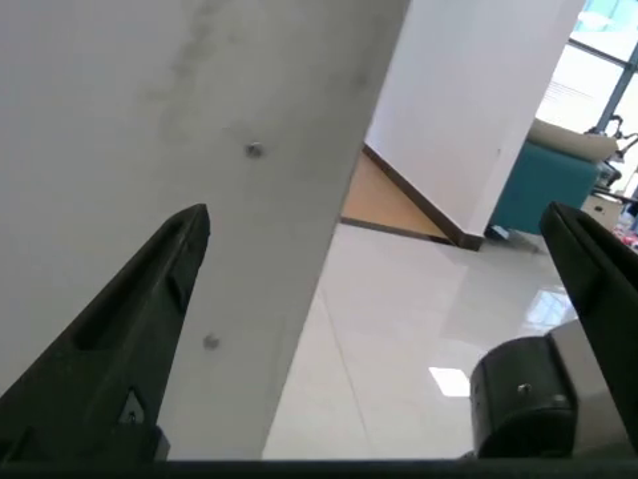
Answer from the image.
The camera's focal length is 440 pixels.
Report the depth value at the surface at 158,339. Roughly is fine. roughly 9 cm
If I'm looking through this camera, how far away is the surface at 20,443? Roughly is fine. roughly 7 cm
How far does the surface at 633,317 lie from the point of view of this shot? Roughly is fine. roughly 8 cm
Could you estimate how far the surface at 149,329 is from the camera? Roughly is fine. roughly 9 cm
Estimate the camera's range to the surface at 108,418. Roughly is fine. roughly 7 cm
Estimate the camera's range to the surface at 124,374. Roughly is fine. roughly 8 cm
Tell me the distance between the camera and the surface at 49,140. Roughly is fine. roughly 29 cm
